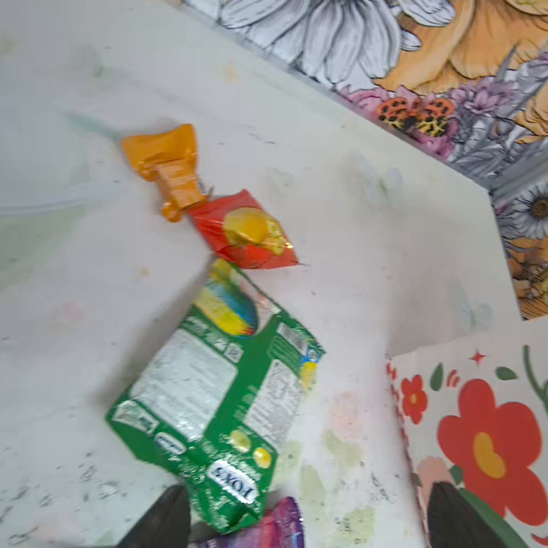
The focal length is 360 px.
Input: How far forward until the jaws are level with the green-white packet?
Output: 6 in.
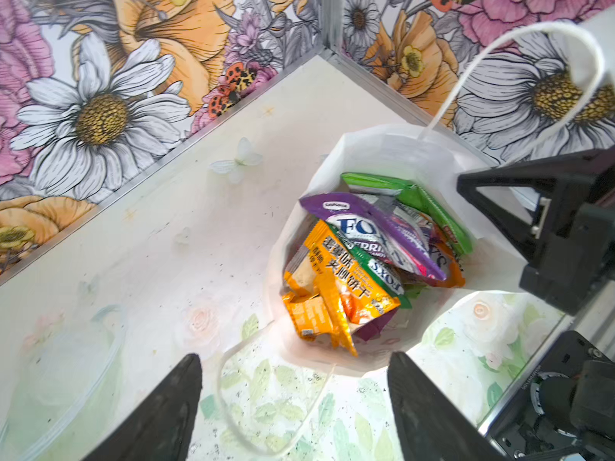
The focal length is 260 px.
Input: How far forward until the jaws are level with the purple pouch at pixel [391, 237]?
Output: 5 in.
